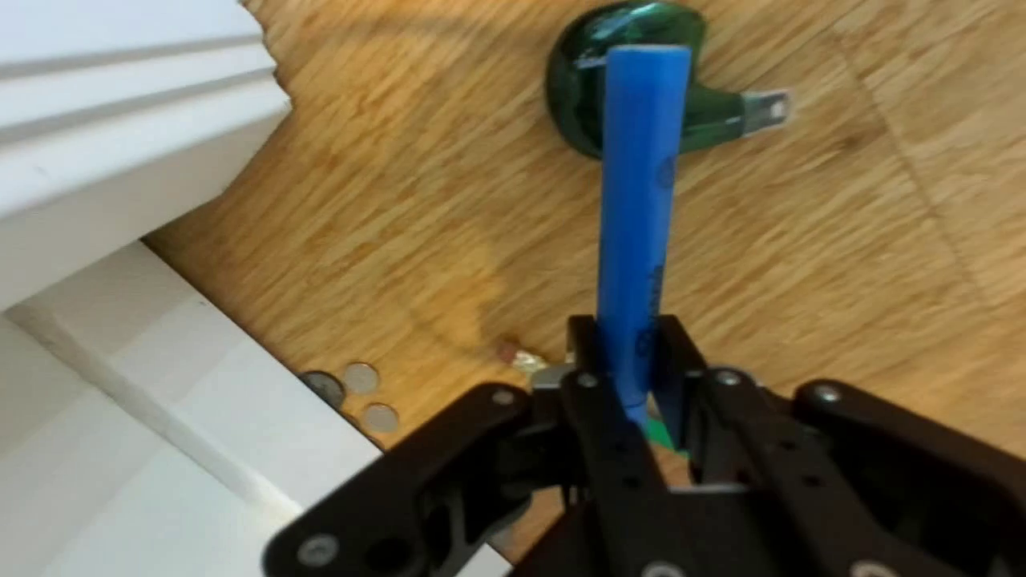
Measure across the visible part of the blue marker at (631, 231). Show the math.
Physical size ≈ 1.6 cm
Edge pixels: (600, 228), (667, 236)
Apparent size = √((667 - 600)² + (236 - 228)²) = 67 px
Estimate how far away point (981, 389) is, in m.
0.249
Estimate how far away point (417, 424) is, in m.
0.293
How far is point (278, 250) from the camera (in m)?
0.255
